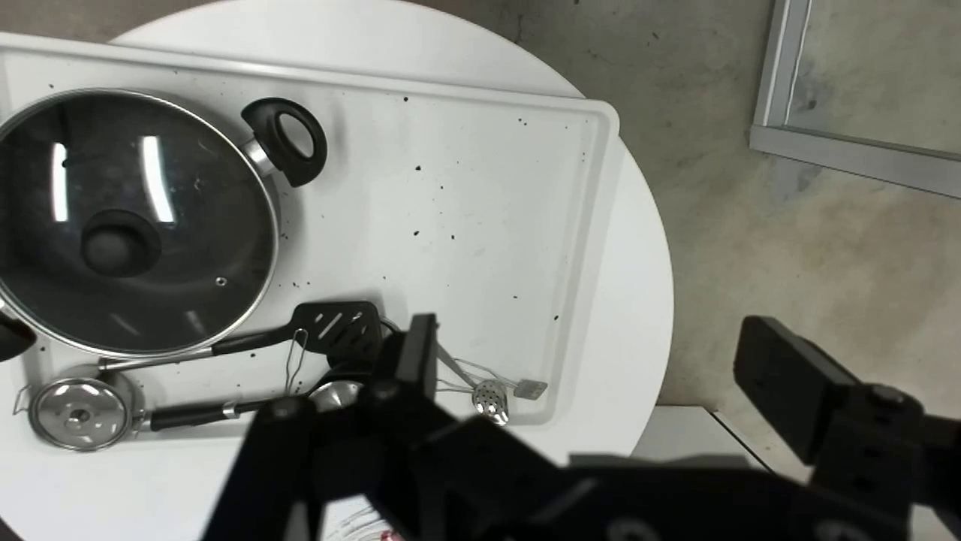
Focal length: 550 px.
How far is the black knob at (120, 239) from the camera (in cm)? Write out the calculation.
Actual span ≈ 6.7 cm
Opposite edges: (120, 210), (120, 276)
Span in pixels = 276 − 210 = 66 px
Distance from the camera = focal length × actual span / span in pixels = 550 × 6.7 / 66 = 55.8 cm
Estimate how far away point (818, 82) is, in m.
1.414
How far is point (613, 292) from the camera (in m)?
0.687
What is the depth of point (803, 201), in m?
1.526
